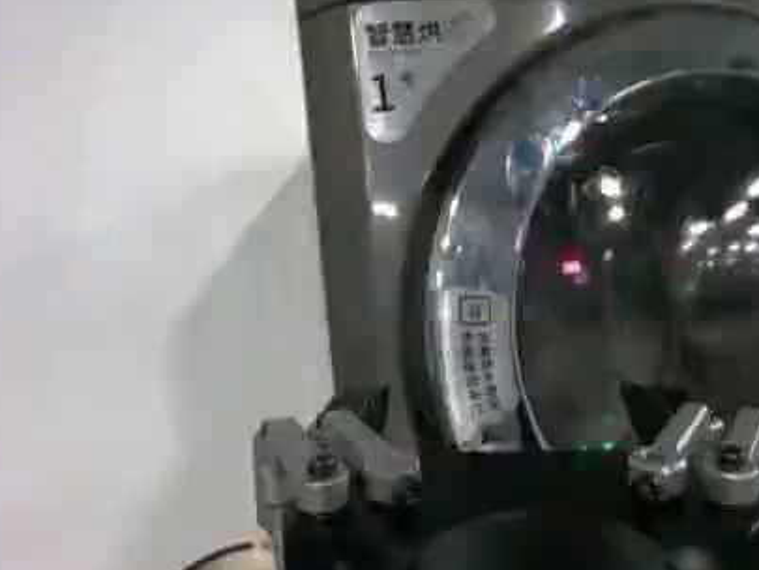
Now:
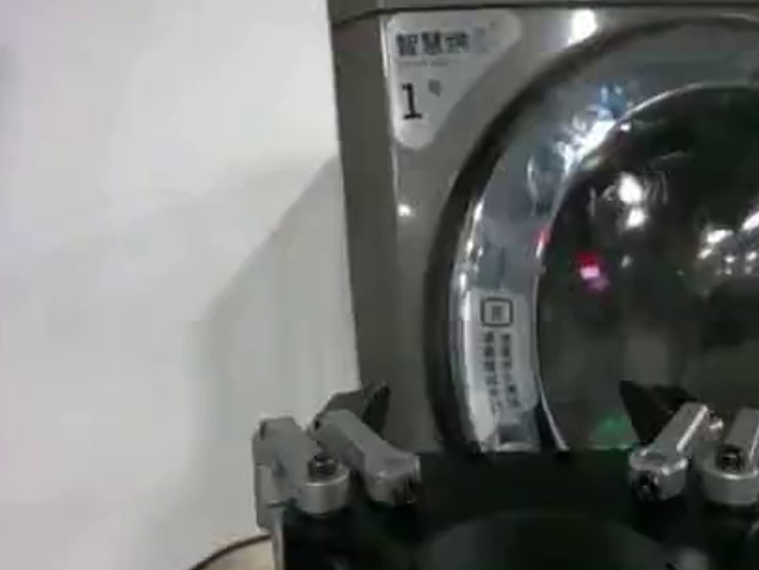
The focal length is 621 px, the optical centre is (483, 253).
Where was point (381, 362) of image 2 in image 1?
[356, 364]
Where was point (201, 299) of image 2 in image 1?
[175, 303]
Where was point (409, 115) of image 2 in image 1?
[381, 108]
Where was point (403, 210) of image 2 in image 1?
[377, 208]
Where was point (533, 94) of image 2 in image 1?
[508, 85]
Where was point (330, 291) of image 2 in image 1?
[309, 292]
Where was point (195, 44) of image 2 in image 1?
[164, 41]
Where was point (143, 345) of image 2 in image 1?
[115, 353]
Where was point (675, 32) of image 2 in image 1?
[653, 20]
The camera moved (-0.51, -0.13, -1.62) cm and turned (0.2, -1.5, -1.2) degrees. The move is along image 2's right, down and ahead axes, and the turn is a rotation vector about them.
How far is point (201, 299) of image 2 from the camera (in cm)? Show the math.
Same point in image 1: (175, 303)
Lens distortion: small
Corrected for the turn = (175, 303) rotated by (-0.2, 1.5, 1.2) degrees = (194, 298)
Parallax in x = 194 - 201 = -7 px, too small to triangulate
Depth by eye ~ 111.1 cm
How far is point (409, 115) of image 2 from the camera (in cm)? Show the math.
Same point in image 1: (381, 108)
Lens distortion: small
Corrected for the turn = (381, 108) rotated by (-0.2, 1.5, 1.2) degrees = (401, 109)
Parallax in x = 401 - 409 = -8 px, too small to triangulate
Depth by eye ~ 51.8 cm
